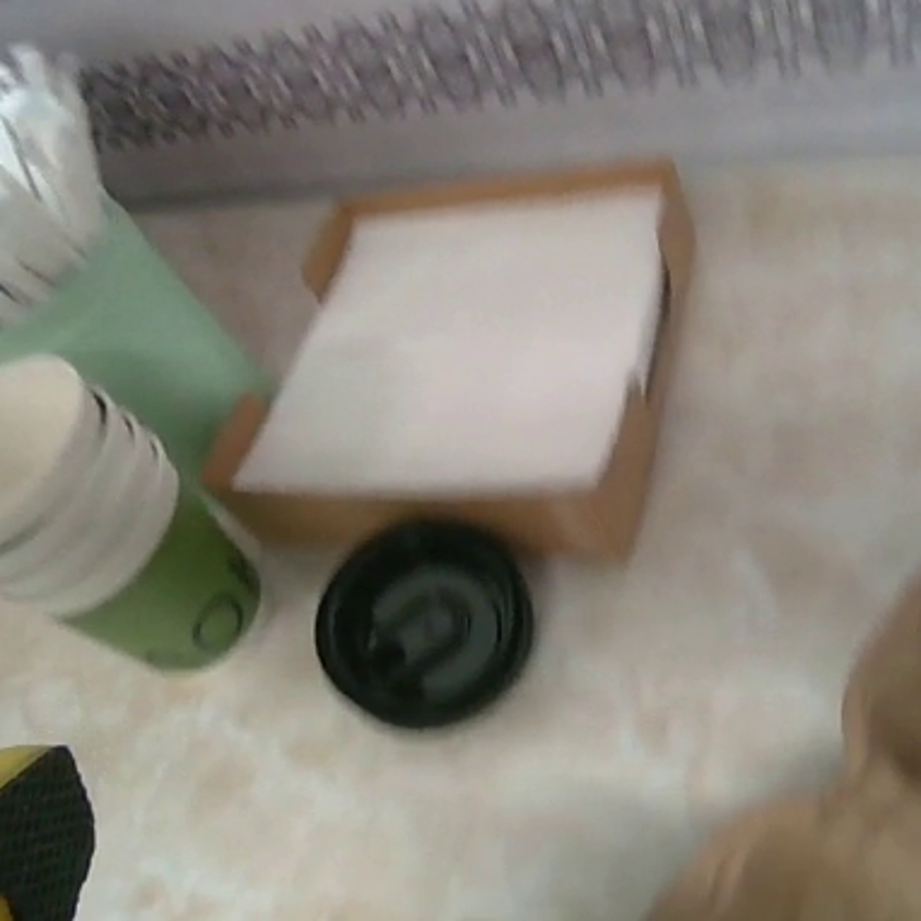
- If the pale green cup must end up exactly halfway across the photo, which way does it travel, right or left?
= right
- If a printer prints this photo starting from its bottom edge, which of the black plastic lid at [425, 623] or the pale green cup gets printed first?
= the black plastic lid
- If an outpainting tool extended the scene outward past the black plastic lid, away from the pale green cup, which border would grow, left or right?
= right
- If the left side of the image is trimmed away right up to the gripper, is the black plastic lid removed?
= yes
